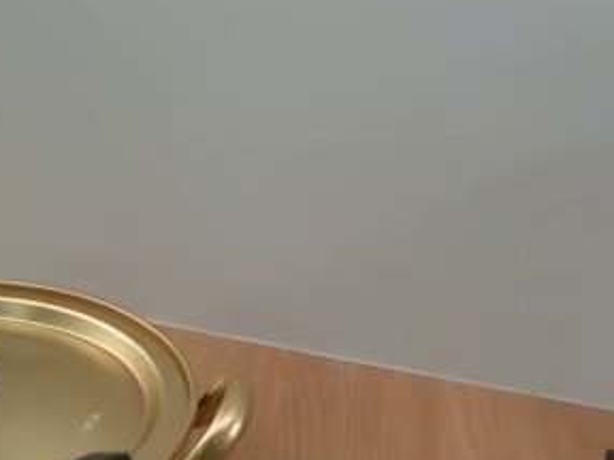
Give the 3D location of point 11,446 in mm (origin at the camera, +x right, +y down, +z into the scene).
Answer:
(-91, 68, 275)

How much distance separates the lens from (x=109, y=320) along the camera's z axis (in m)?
0.349

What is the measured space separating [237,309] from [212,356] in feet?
0.114

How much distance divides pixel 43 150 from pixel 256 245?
0.412ft

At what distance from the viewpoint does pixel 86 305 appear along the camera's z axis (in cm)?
35.6

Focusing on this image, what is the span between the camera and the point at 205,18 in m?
0.450

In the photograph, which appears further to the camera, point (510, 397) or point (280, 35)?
point (510, 397)

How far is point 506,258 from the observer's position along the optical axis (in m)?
0.477

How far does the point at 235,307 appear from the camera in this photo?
511 millimetres

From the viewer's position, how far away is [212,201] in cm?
48.8

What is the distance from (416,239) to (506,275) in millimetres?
58

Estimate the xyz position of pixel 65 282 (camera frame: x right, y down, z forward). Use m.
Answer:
(-0.140, 0.032, 0.520)

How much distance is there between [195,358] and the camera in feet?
1.595

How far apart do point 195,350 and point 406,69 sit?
0.200 meters

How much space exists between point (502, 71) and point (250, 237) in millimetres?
171

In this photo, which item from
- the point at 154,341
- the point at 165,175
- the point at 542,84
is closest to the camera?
the point at 154,341

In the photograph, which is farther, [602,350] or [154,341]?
[602,350]

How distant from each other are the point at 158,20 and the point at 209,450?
0.252m

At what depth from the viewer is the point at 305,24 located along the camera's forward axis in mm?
444

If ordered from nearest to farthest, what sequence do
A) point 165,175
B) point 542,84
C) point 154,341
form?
point 154,341 < point 542,84 < point 165,175

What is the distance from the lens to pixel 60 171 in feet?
1.620

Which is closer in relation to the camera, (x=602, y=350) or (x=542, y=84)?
(x=542, y=84)

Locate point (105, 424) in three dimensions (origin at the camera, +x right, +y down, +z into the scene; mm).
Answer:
(-67, 67, 295)
